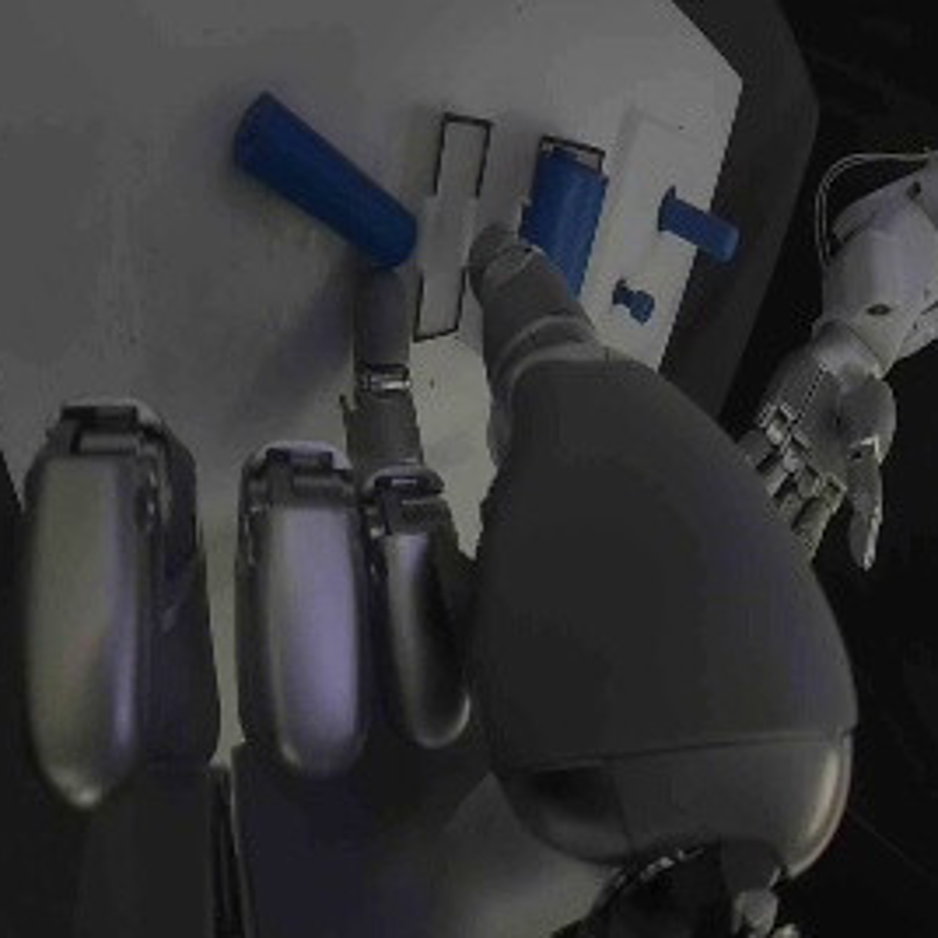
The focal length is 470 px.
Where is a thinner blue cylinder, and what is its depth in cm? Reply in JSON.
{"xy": [274, 148], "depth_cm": 9.5}
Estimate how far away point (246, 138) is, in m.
0.09
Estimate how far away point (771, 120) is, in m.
0.37
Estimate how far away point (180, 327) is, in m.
0.11
